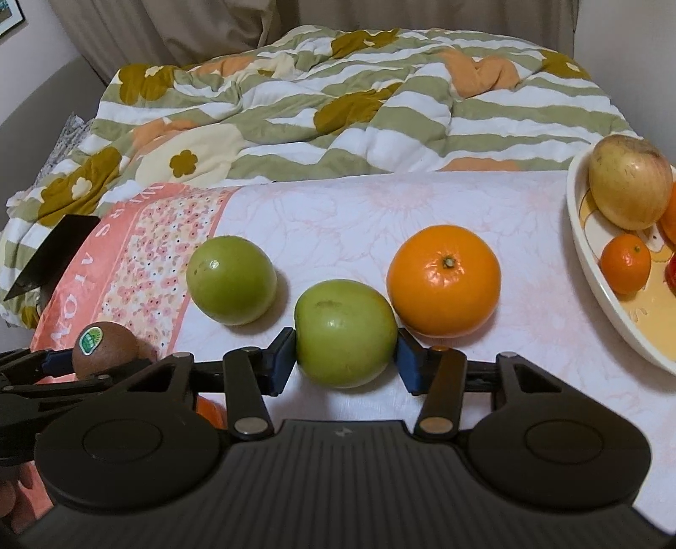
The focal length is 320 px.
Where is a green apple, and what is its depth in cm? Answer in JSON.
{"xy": [344, 338], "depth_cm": 11.6}
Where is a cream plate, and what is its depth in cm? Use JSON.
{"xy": [592, 258], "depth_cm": 13.2}
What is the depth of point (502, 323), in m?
0.160
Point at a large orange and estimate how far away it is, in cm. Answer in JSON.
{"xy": [444, 281], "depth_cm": 13.5}
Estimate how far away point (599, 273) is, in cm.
12.6
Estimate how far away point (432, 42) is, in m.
0.742
